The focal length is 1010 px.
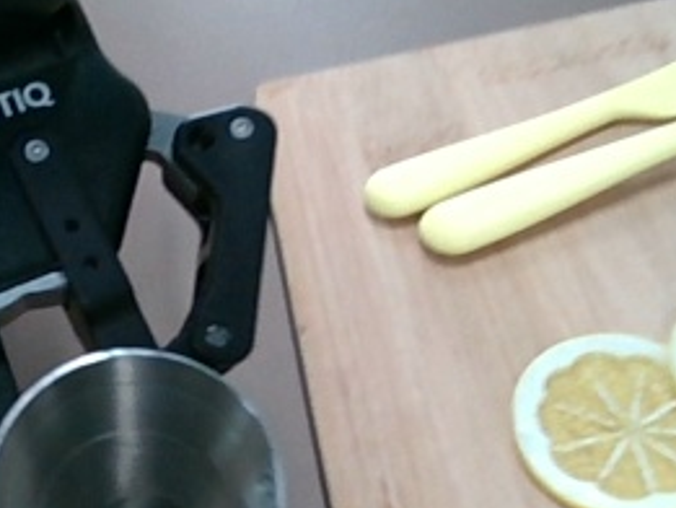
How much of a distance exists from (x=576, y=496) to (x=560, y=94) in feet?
0.54

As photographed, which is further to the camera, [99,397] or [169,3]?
[169,3]

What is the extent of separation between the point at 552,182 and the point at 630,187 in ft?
0.09

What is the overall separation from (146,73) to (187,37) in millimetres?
29

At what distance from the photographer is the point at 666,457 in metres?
0.28

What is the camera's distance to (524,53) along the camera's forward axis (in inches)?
15.74

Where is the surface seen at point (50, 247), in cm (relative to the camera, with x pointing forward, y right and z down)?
(19.1, -5.6, -0.1)

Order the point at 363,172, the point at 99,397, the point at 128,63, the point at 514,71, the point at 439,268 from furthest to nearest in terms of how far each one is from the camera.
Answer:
the point at 128,63
the point at 514,71
the point at 363,172
the point at 439,268
the point at 99,397

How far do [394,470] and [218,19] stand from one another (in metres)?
0.26

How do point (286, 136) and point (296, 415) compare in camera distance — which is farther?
point (286, 136)

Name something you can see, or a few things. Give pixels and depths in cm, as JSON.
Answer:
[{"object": "jigger", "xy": [125, 457], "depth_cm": 18.2}]

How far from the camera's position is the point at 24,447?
170mm

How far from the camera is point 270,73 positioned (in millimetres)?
437

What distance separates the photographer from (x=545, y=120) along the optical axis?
1.188 ft

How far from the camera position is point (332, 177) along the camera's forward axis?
36.4 cm

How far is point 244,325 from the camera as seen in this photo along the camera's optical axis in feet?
0.66

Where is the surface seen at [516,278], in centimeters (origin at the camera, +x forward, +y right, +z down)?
(32.4, 5.4, 0.8)

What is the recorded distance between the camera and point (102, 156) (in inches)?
7.93
